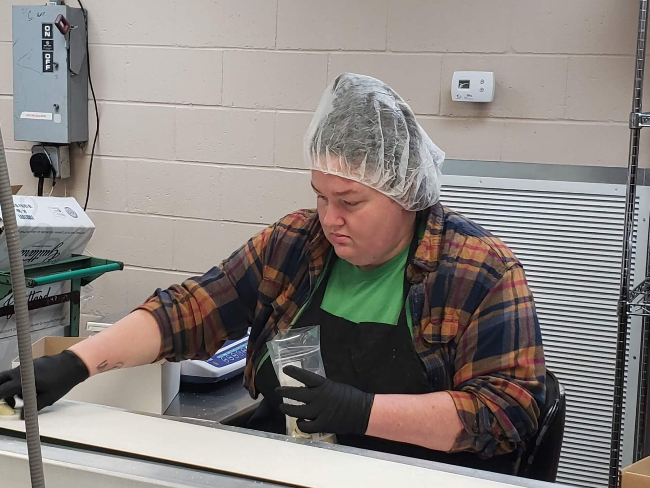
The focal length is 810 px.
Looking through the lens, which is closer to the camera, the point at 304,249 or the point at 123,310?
the point at 304,249

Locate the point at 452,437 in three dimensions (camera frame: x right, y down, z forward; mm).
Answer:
(224, 340, 1422)

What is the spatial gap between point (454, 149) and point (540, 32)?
1.40ft

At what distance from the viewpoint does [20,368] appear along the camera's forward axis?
27.5 inches

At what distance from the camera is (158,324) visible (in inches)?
64.3

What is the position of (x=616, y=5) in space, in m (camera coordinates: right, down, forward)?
(0.84, -0.69, 2.34)

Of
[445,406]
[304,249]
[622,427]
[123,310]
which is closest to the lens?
[445,406]

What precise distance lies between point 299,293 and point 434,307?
0.31 metres

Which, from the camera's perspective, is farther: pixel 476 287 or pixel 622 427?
pixel 622 427

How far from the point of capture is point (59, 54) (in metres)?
2.80

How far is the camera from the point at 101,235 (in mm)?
2984

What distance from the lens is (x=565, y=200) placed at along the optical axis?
8.07ft

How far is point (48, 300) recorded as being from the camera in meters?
2.33

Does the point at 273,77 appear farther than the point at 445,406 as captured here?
Yes

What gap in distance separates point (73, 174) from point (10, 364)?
2.92 ft

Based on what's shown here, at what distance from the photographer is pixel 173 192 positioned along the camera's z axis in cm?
287

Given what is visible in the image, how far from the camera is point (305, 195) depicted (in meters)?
2.71

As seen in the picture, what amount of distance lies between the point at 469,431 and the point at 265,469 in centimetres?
57

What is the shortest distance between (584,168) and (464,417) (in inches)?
49.4

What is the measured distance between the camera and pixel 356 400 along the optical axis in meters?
1.39

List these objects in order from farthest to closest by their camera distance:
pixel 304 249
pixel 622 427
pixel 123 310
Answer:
pixel 123 310 → pixel 622 427 → pixel 304 249

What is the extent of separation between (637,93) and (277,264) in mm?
1068

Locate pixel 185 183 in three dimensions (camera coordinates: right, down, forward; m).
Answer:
(-0.50, -0.21, 2.85)
